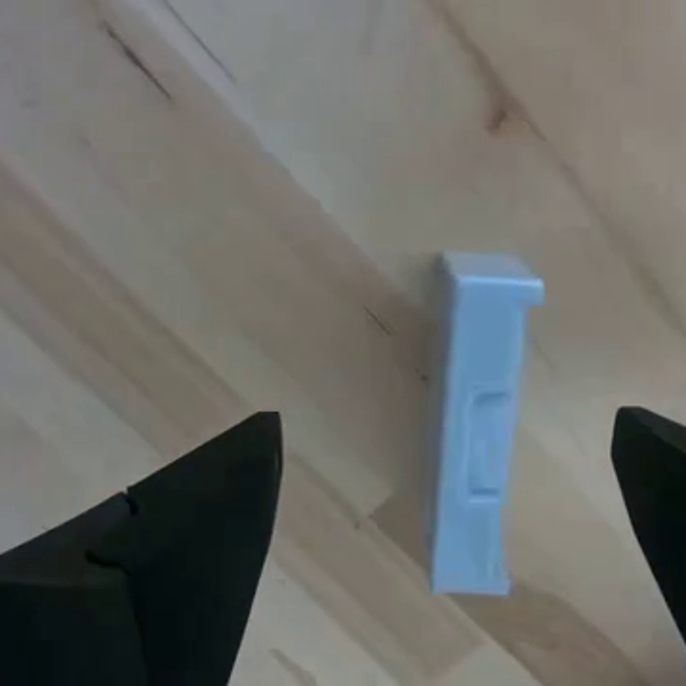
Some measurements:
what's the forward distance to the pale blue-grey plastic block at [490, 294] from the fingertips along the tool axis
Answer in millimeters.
10mm.

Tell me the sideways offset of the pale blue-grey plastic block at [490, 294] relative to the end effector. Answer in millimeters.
4mm right.

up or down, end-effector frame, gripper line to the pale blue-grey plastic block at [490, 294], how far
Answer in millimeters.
25mm up.

